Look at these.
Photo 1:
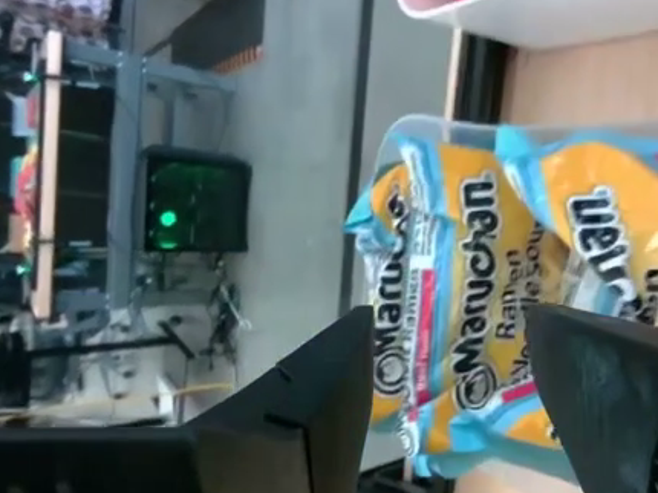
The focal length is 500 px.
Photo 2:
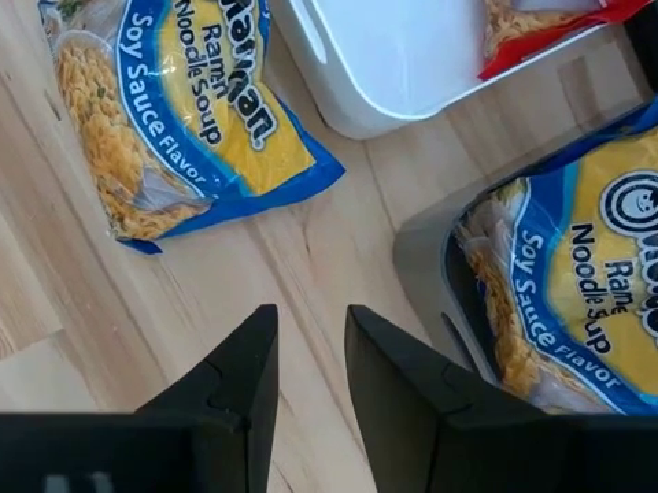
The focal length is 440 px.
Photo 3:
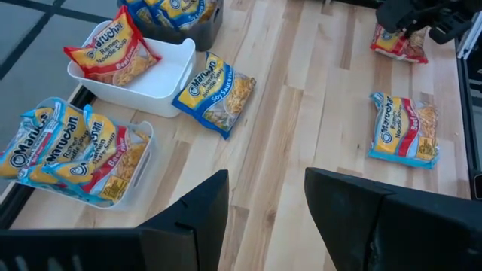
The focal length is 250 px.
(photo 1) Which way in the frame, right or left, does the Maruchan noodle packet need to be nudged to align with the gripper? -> Right
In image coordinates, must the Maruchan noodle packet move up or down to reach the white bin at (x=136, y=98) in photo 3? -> Up
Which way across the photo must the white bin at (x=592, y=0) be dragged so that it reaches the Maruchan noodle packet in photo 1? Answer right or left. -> Left
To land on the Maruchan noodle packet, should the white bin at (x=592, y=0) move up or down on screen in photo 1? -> Down
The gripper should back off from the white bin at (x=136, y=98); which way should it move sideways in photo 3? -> Right
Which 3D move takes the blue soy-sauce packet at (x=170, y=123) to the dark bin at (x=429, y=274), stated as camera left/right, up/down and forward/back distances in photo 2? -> Right 11.0 cm, then down 6.4 cm, then forward 0.0 cm
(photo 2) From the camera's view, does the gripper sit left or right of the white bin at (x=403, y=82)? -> Left
